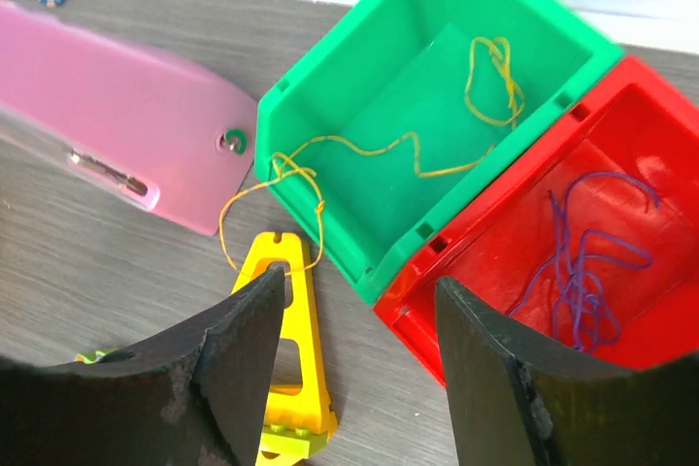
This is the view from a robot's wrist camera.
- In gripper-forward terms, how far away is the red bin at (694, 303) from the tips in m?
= 0.024
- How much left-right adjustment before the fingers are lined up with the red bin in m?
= 0.167 to the right
